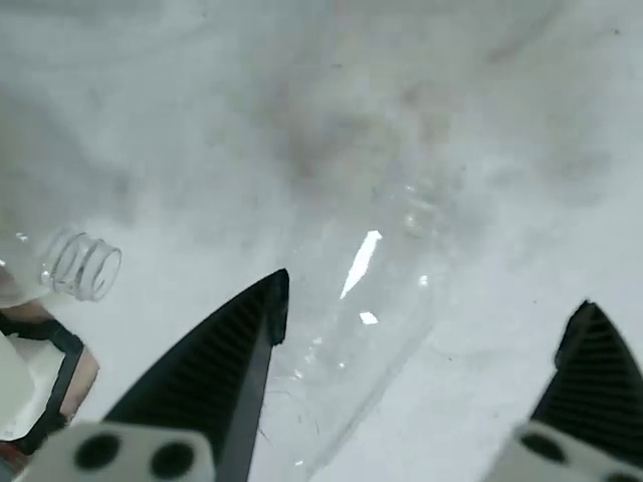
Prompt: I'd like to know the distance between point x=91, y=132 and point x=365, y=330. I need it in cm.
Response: Roughly 11.5 centimeters

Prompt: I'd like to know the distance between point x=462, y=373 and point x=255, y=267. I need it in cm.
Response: Roughly 8.7 centimeters

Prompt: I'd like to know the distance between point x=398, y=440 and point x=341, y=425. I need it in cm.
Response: Roughly 2.5 centimeters

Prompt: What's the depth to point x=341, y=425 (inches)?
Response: Roughly 7.6 inches

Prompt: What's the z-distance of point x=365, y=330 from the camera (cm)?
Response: Roughly 17.0 centimeters

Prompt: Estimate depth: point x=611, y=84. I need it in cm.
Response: Roughly 12.0 centimeters

